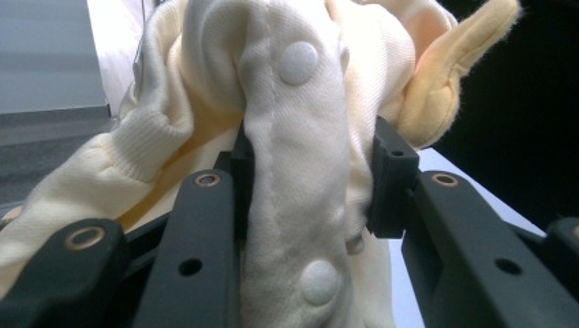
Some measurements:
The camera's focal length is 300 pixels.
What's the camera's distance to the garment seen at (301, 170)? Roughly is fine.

8 centimeters

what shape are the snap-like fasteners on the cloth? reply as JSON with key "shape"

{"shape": "round"}

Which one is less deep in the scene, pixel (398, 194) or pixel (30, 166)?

pixel (398, 194)

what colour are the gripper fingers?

The gripper fingers are black.

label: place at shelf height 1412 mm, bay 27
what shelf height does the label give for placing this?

The label gives a shelf height of 1412 mm.

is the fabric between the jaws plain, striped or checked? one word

Plain

